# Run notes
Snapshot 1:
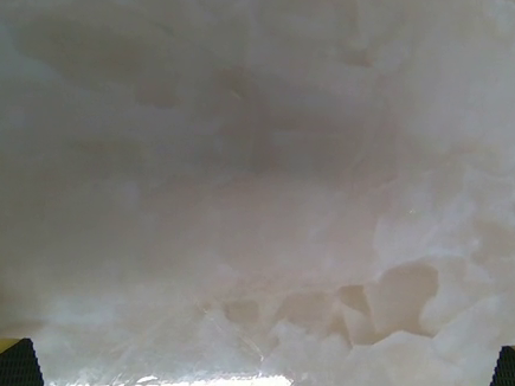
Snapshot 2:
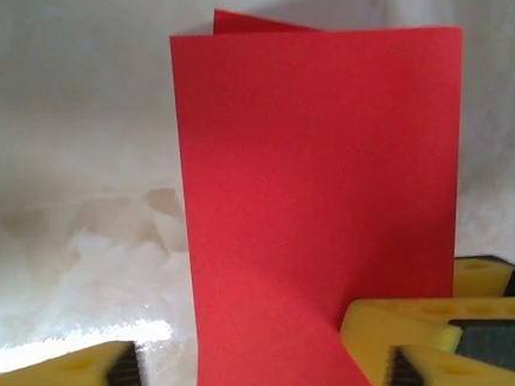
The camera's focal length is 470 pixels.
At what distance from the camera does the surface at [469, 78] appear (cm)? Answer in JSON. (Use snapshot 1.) {"result_cm": 15}
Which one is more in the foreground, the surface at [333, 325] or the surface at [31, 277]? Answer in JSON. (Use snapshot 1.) {"result": "surface at [31, 277]"}
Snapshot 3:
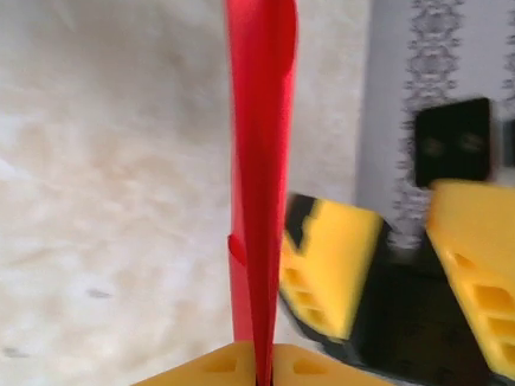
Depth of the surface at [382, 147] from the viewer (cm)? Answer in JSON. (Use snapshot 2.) {"result_cm": 15}
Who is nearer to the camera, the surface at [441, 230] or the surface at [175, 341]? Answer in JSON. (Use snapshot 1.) {"result": "surface at [175, 341]"}
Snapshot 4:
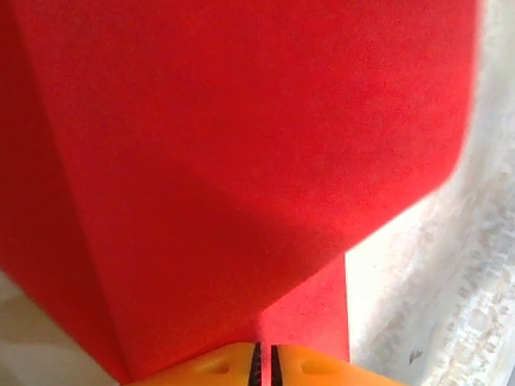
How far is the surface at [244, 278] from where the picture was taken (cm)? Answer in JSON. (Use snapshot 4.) {"result_cm": 9}
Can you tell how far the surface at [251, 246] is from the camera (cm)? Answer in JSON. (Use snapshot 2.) {"result_cm": 15}
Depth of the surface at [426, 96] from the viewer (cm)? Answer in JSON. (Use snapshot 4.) {"result_cm": 12}
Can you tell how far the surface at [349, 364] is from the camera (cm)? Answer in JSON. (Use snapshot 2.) {"result_cm": 16}
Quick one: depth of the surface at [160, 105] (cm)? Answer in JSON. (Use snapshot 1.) {"result_cm": 11}
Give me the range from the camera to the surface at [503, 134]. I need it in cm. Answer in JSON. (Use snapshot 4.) {"result_cm": 19}
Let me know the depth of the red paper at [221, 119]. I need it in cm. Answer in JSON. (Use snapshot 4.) {"result_cm": 7}
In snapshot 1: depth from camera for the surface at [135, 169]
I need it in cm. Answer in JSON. {"result_cm": 11}
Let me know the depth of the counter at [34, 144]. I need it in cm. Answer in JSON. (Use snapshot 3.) {"result_cm": 22}
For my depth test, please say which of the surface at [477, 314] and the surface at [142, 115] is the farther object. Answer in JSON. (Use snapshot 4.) {"result": "surface at [477, 314]"}
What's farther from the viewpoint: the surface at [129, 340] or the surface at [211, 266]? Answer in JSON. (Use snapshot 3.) {"result": "surface at [211, 266]"}
